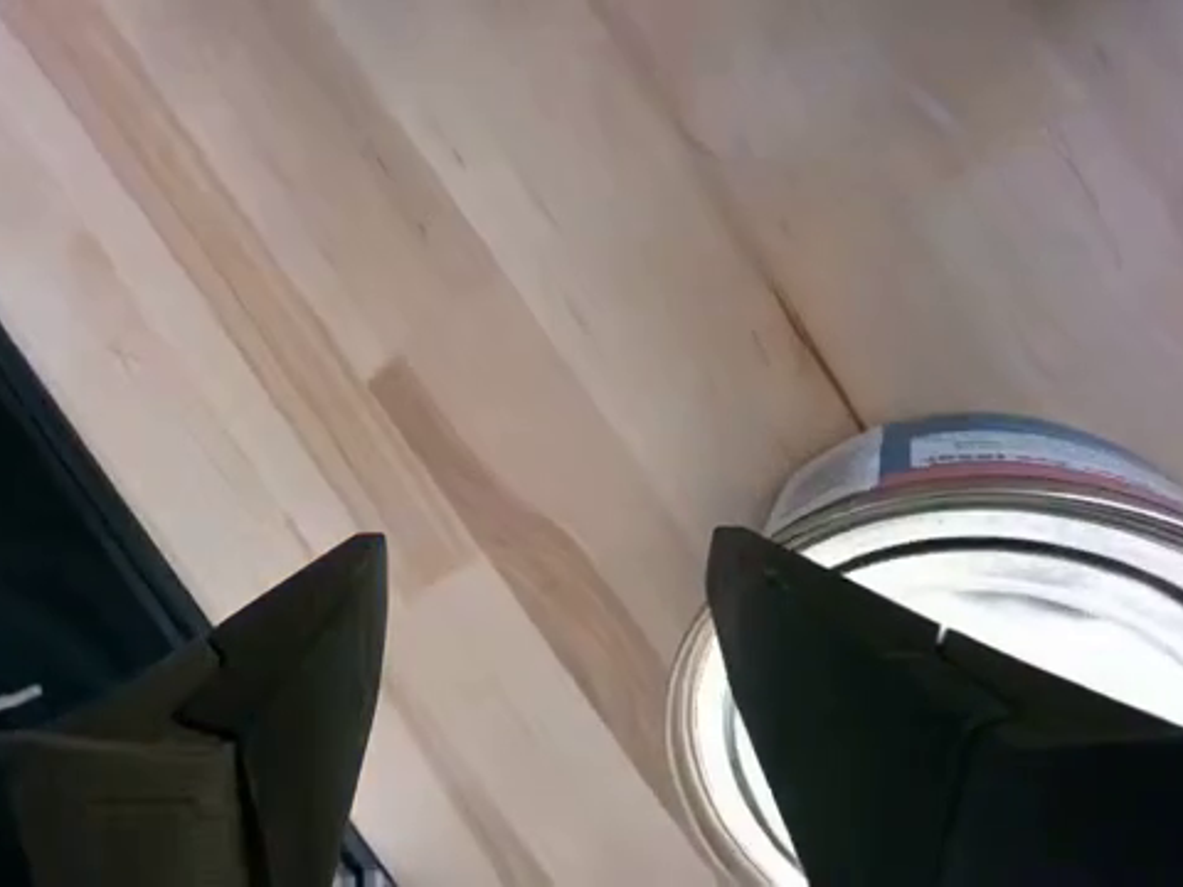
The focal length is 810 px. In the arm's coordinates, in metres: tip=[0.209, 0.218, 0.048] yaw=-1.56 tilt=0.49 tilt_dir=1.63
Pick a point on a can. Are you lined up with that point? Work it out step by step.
Can: pixel (984, 516)
Going straight down, the gripper lands at: (683, 436)
Gap right in the picture ~ 0.047 m
Gap up in the picture ~ 0.013 m (as if seen from straight overhead; perspective puts the point's pixel below the landing spot)
Picture right, in the arm's axes = (cos(yaw), sin(yaw)) = (cos(-1.56), sin(-1.56)) = (0.011, -1.000)
Picture up, in the arm's axes = (-sin(yaw), cos(yaw)) = (1.000, 0.011)
Move = gap right * picture right + gap up * picture up = 0.047 * (0.011, -1.000) + 0.013 * (1.000, 0.011) = (0.014, -0.047) m
Goal = tip + move = (0.209, 0.218) + (0.014, -0.047) = (0.223, 0.171) m
Length of the move = sqrt(0.014**2 + (-0.047)**2) = 0.049 m
Lined up (within 0.02 m)? 0.049 >= 0.02, so no
